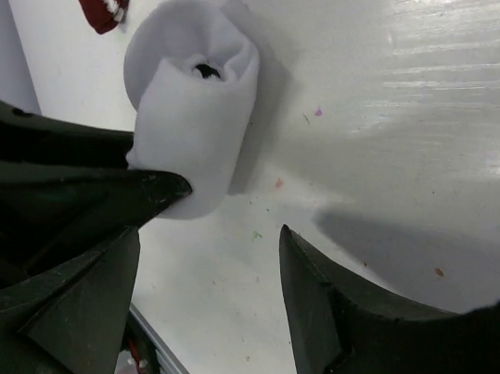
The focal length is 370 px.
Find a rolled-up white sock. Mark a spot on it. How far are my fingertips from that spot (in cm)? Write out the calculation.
Where the fingertips would meet: at (207, 236), depth: about 14.9 cm
Rolled-up white sock: at (191, 66), depth: about 14.9 cm
Ahead = object depth - fingertip depth = 14.9 - 14.9 = 0.0 cm
Right of the fingertips: about -0.7 cm
Down from the fingertips: about -7.0 cm
Straight-line distance = sqrt(ahead^2 + right^2 + down^2) = sqrt(0.0^2 + (-0.7)^2 + (-7.0)^2) = 7.0 cm
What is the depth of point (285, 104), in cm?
14.7
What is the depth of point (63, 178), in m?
0.149
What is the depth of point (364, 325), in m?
0.059
